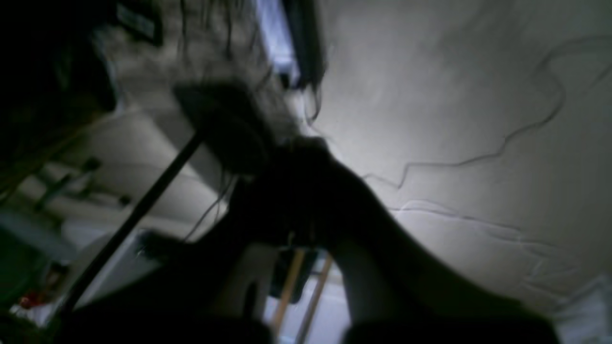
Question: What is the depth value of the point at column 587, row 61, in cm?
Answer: 12.6 centimetres

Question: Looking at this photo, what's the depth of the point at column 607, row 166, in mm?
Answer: 157 millimetres

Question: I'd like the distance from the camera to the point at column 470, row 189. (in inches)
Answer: 7.9 inches

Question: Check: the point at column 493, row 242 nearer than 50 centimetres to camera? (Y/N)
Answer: Y

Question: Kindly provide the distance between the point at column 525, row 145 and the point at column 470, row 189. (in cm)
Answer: 4.8 centimetres

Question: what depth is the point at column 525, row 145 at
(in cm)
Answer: 16.4 centimetres

